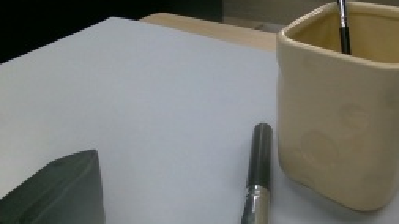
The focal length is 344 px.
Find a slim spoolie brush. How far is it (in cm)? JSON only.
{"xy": [344, 19], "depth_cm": 22.4}
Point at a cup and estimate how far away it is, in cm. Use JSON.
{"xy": [361, 101], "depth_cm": 17.3}
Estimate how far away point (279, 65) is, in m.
0.201
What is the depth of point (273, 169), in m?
0.266
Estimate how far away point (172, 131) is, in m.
0.317
